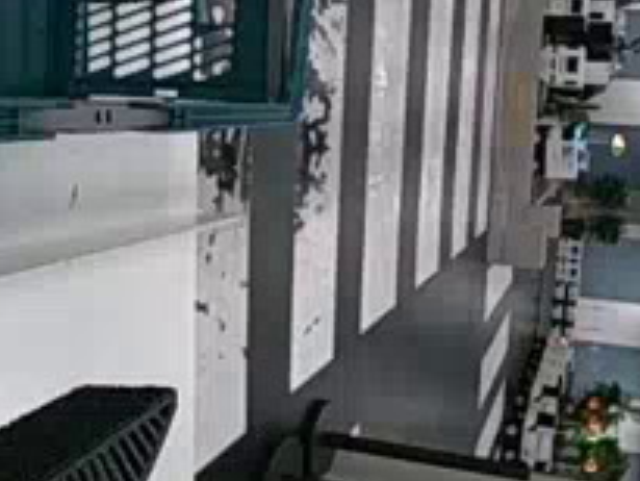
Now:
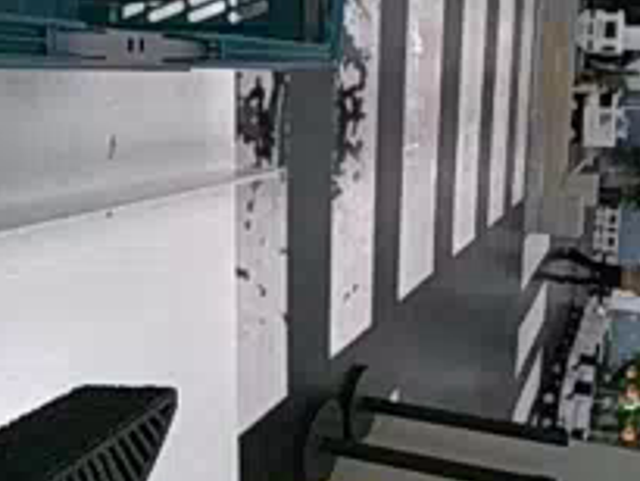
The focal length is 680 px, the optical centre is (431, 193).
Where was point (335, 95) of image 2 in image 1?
[299, 128]
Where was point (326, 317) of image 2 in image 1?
[287, 351]
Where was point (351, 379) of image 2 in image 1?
[311, 414]
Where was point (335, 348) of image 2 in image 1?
[295, 382]
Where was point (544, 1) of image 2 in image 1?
[508, 37]
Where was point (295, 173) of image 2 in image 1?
[257, 205]
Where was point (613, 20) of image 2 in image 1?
[575, 55]
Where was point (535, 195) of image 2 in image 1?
[498, 227]
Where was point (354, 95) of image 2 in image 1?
[318, 128]
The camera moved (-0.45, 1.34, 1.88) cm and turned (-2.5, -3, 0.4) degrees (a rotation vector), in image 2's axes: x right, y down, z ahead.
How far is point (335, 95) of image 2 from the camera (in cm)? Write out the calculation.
Same point in image 1: (299, 128)
Lens distortion: small
Without the rotation = (299, 128) rotated by (2.5, 3, -0.4) degrees = (334, 99)
Shift in y = 99 - 95 = 4 px, too small to triangulate
Depth ≈ 241.7 cm
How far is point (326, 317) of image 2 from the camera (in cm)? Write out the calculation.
Same point in image 1: (287, 351)
Lens distortion: small
Without the rotation = (287, 351) rotated by (2.5, 3, -0.4) degrees = (326, 320)
Shift in y = 320 - 317 = 3 px, too small to triangulate
Depth ≈ 250.5 cm
